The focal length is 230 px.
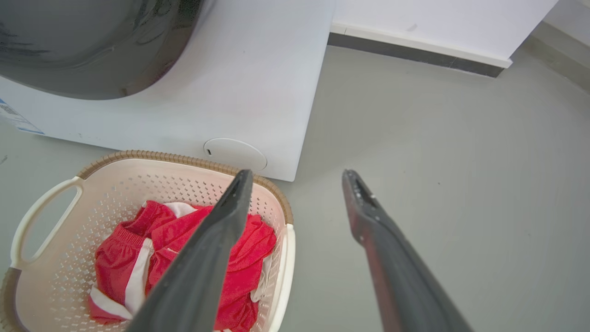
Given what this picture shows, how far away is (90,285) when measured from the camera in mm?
318

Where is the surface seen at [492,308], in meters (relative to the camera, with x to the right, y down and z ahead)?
(0.364, 0.265, 0.396)

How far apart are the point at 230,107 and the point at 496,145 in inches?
28.30

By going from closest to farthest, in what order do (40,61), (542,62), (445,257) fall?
(40,61)
(445,257)
(542,62)

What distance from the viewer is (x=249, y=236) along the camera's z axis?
0.365m

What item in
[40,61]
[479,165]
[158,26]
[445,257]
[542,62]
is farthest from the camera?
[542,62]

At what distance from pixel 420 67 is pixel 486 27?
201 mm

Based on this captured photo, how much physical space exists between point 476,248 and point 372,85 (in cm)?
50.9

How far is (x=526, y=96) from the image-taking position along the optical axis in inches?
29.60

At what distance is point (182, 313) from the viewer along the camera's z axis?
57 millimetres

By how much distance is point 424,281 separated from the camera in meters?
0.060

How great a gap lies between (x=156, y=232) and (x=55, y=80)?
0.782 feet

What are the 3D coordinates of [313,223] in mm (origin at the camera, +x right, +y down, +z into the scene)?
(41, 120, 462)

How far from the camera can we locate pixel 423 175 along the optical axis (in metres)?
0.545

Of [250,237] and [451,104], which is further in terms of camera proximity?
[451,104]

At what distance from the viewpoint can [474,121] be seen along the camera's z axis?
2.175 feet

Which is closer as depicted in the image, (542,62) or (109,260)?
(109,260)

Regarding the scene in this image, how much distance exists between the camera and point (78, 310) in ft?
0.957

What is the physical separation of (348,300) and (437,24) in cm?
80.2

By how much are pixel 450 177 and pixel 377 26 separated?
523mm

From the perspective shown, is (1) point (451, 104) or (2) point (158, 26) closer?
(2) point (158, 26)

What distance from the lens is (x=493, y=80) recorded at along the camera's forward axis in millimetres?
782

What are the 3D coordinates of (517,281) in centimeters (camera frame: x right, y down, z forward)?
(44.2, 23.3, 42.4)
